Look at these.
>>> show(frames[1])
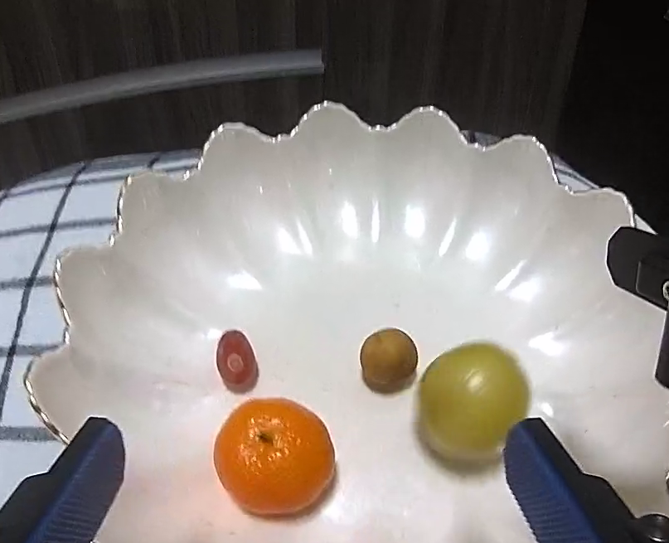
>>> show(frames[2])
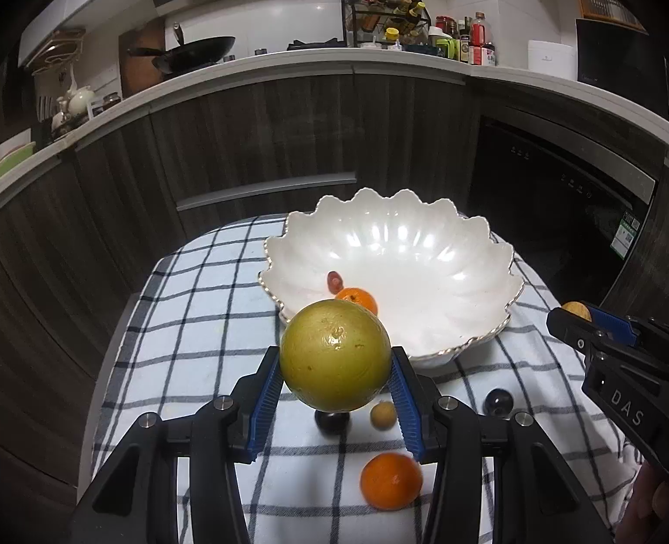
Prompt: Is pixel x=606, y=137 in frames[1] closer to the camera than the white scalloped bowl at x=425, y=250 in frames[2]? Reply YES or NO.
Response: NO.

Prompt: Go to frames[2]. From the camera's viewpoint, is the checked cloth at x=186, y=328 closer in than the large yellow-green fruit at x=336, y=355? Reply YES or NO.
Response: NO.

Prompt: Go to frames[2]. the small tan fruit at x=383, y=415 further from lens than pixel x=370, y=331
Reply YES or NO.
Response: YES.

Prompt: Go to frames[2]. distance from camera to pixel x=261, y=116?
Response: 632 millimetres.

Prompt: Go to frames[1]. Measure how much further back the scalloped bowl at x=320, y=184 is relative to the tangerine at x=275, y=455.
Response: 124 millimetres.

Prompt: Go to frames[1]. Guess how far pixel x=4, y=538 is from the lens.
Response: 62 millimetres.

